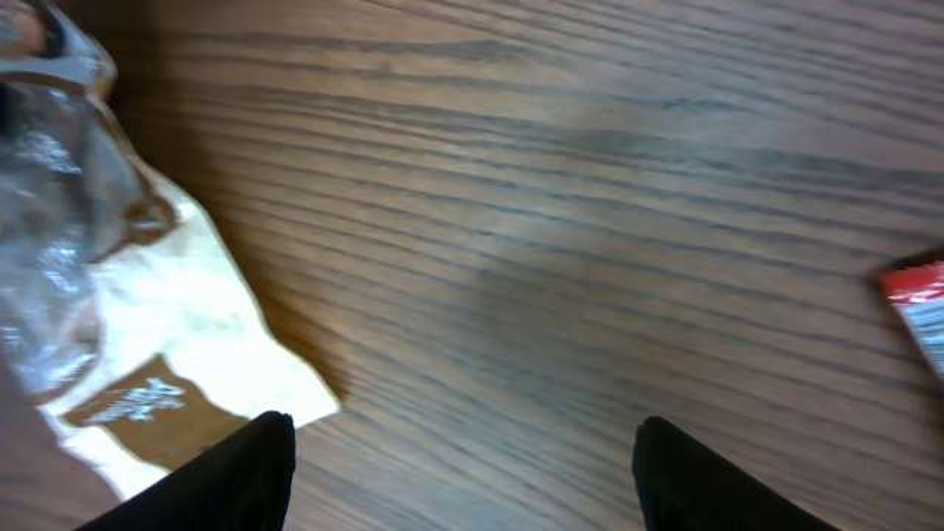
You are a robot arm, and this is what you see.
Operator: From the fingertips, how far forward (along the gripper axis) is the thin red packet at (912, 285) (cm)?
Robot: 5.2cm forward.
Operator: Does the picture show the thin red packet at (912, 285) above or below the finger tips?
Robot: In the picture, the thin red packet at (912, 285) is above the finger tips.
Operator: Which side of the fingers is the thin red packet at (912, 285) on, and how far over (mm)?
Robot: From here, 130mm right.
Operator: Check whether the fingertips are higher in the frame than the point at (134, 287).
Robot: No.
